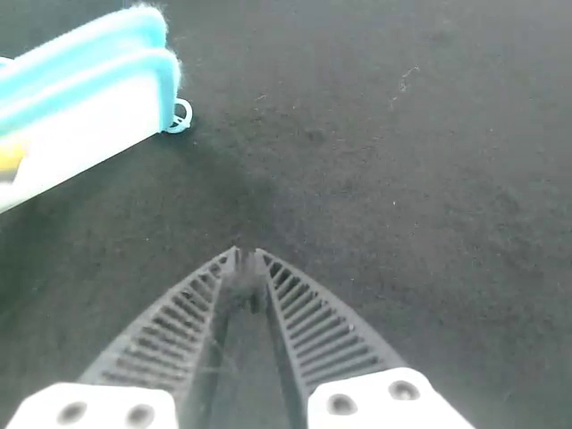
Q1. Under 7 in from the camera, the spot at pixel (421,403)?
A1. Yes.

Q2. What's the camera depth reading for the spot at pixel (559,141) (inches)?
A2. 9.3 in.

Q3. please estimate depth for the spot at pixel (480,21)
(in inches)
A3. 11.5 in.

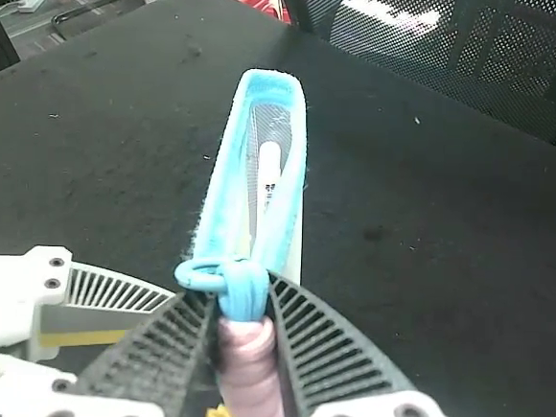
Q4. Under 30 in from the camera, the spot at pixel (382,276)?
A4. Yes.

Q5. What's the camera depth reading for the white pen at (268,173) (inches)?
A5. 6.3 in.

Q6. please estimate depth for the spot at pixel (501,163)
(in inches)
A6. 16.3 in.

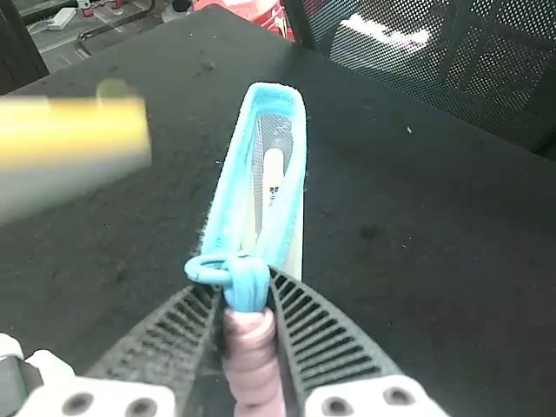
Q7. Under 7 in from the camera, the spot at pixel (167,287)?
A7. No.

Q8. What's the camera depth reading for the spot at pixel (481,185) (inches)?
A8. 15.7 in.

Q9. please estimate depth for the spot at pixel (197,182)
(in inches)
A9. 17.1 in.

